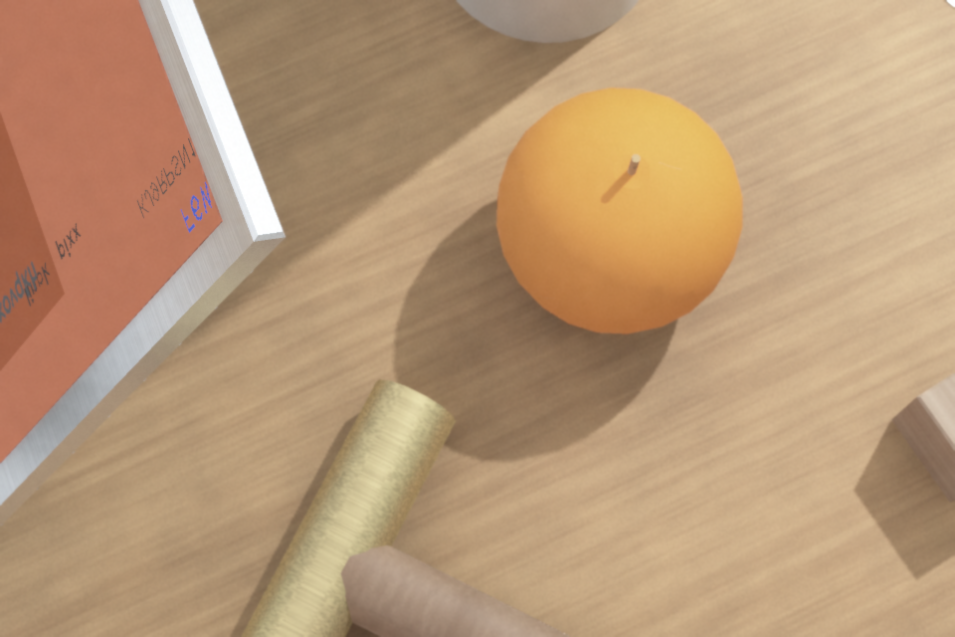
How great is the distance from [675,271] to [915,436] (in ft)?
0.32

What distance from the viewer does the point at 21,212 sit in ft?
1.50

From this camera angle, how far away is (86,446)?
0.56m

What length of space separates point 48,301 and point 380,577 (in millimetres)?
132

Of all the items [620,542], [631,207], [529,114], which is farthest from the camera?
[529,114]

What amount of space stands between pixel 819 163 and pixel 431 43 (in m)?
0.13

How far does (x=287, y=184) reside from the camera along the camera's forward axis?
0.58 m

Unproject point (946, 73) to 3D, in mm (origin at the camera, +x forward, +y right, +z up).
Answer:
(602, 155, 81)

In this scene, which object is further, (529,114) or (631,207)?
(529,114)

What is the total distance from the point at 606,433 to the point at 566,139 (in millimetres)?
97

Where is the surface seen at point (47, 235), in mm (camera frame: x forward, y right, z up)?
(449, -106, 20)

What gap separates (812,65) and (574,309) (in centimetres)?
13.5

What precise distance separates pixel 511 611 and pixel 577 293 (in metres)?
0.09

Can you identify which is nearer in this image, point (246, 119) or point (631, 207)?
point (631, 207)

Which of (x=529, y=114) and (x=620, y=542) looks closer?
(x=620, y=542)

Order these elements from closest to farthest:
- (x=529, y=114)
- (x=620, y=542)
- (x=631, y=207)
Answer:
1. (x=631, y=207)
2. (x=620, y=542)
3. (x=529, y=114)

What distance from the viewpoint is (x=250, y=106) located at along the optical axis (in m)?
0.59

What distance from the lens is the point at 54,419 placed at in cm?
46.2

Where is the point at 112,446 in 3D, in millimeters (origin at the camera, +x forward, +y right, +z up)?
(558, -112, -39)

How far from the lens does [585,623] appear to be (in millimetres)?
548

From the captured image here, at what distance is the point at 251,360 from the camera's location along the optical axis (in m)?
0.57

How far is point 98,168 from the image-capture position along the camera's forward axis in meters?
0.42

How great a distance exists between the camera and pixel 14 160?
0.46 meters
